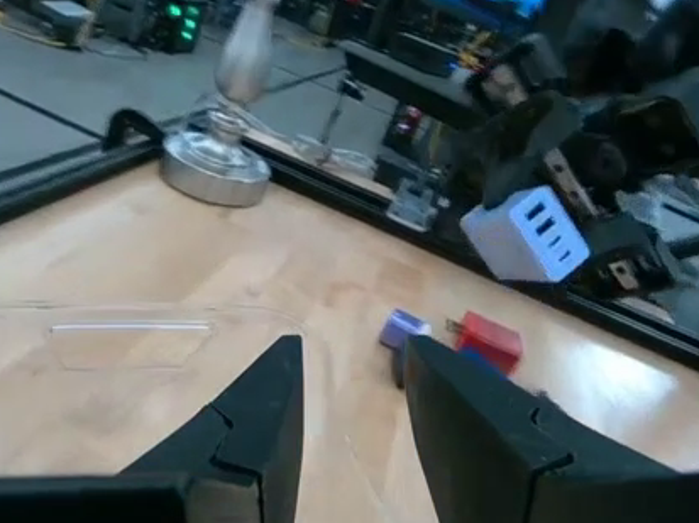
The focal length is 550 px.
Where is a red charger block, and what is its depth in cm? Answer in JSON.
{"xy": [486, 335], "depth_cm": 48.9}
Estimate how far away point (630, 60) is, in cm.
35.8
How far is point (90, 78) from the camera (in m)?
3.40
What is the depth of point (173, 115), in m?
3.36
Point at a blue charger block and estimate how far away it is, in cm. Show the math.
Location: (523, 234)
Endpoints: (486, 263), (567, 213)
Size in the image = √((567 − 486)² + (263 − 213)²) = 95 px
Real size ≈ 5.1 cm
Distance = focal length × real size / size in the image = 550 × 5.1 / 95 = 29.5 cm
